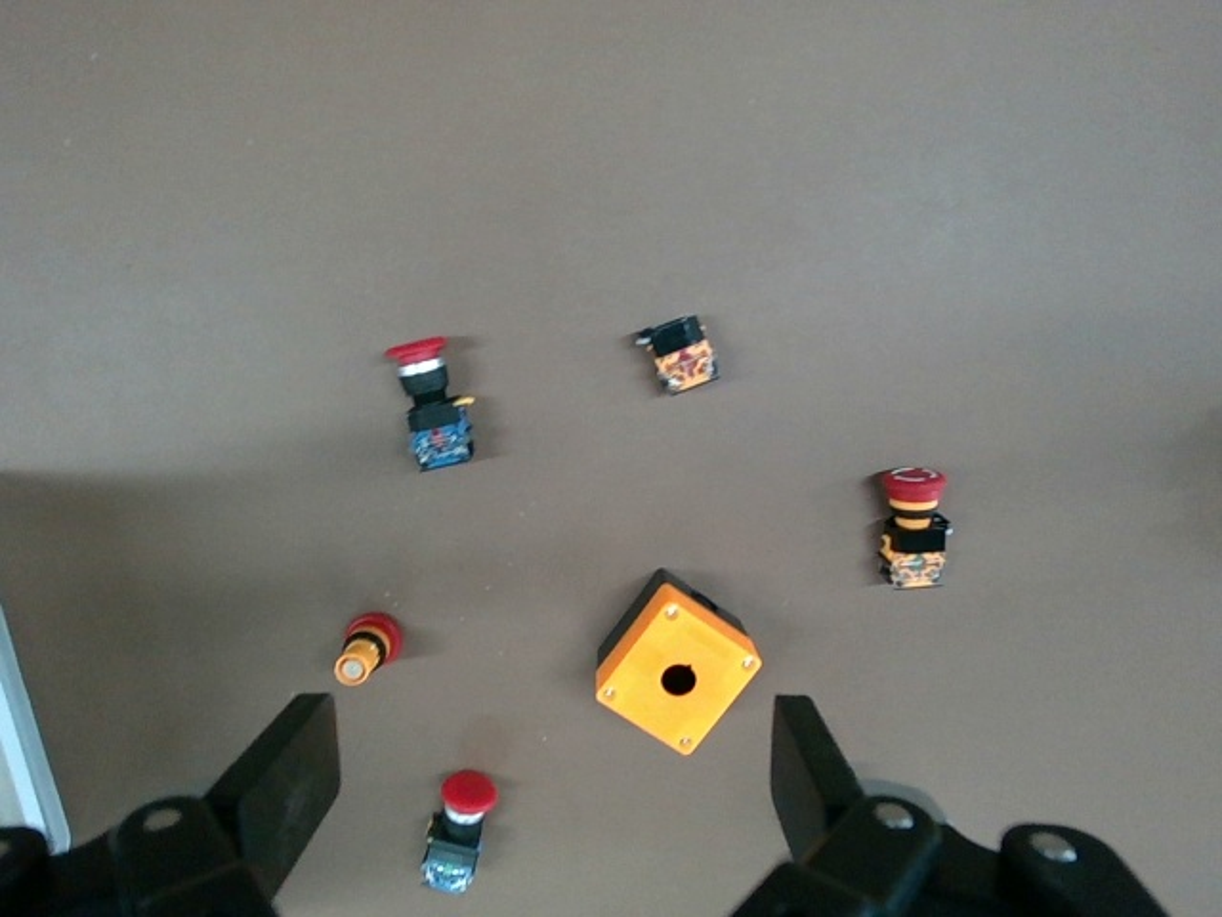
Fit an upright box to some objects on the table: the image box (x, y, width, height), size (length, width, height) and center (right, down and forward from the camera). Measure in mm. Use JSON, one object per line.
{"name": "yellow button box", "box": [596, 569, 166, 186], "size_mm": [86, 80, 62], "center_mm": [39, 123, 476]}
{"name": "red emergency stop button", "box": [882, 468, 65, 34], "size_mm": [33, 16, 32], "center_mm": [192, 16, 474]}
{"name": "red emergency stop button", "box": [441, 770, 57, 48], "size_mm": [37, 16, 29], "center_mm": [-98, 231, 510]}

